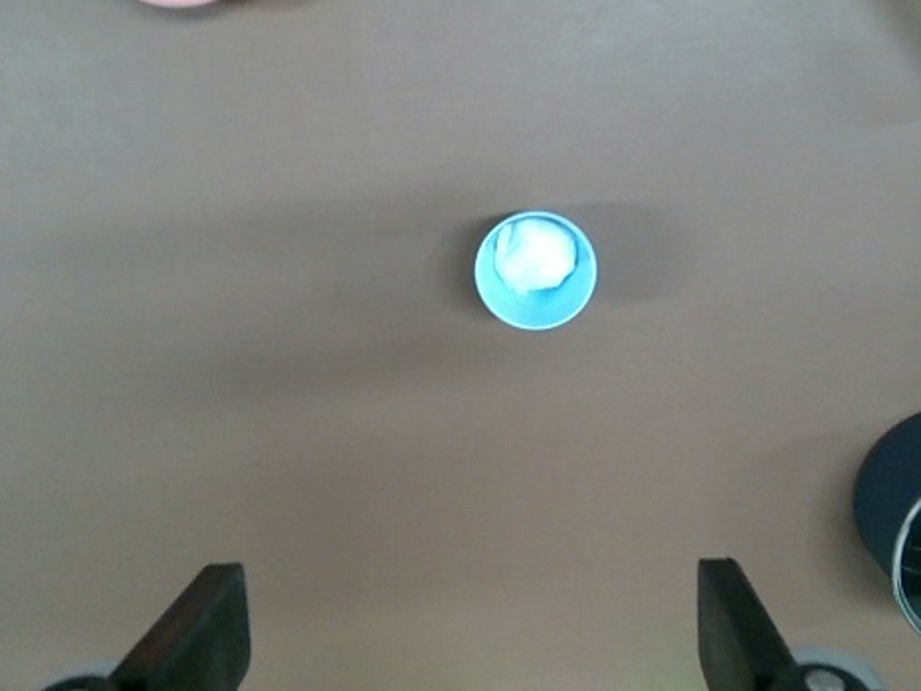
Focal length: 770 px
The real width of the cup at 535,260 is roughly 8.4 cm.
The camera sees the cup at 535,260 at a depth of 54.1 cm.
